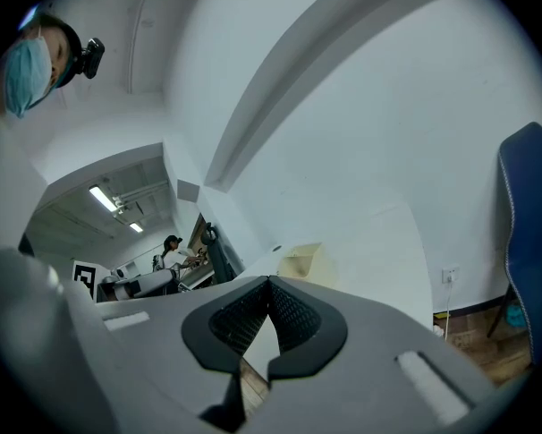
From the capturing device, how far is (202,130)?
72.8cm

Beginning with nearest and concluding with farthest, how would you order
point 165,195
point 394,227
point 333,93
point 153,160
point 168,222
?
1. point 394,227
2. point 333,93
3. point 153,160
4. point 165,195
5. point 168,222

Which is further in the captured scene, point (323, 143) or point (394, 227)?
point (323, 143)

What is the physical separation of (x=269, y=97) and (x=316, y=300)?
760 millimetres

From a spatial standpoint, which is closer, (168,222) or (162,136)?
(162,136)

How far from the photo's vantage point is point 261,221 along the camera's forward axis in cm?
98.3

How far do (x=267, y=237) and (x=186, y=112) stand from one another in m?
1.194

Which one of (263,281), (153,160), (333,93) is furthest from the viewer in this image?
(153,160)

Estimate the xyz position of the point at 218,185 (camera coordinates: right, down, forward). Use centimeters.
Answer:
(-47.1, -28.0, 115.3)

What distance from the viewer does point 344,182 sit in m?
0.495

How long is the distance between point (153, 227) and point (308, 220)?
622.2 cm

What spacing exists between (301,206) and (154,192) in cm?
396.2

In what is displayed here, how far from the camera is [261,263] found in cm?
74.7

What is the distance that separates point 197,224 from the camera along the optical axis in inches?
84.94

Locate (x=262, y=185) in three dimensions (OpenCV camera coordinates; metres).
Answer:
(-0.053, -0.193, 0.818)

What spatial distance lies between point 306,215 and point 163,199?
4.809 meters

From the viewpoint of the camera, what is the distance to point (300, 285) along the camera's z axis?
3.68 inches

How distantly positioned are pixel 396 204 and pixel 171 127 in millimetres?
1911

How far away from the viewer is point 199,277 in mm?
1297

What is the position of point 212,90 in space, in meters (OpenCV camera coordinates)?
(-0.310, -0.657, 0.512)

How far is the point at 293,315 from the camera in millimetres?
76

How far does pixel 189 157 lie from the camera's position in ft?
3.504

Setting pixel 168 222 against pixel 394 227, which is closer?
pixel 394 227
